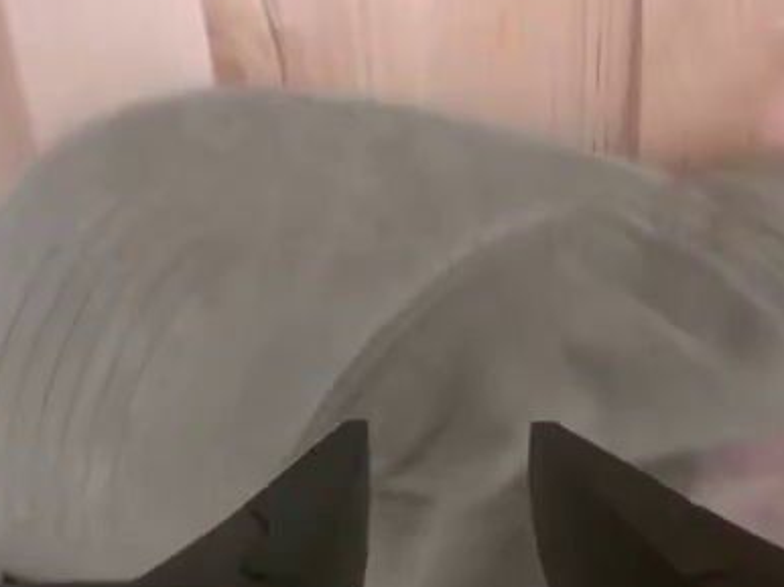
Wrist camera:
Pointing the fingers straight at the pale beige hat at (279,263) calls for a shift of 4 centimetres left and 2 centimetres up.
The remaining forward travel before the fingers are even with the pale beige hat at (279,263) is 4 centimetres.
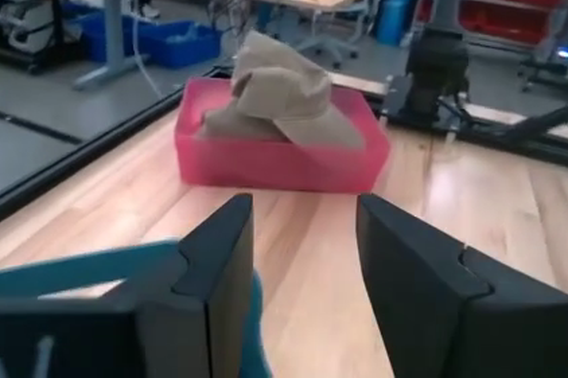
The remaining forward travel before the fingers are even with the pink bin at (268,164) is 37 centimetres.
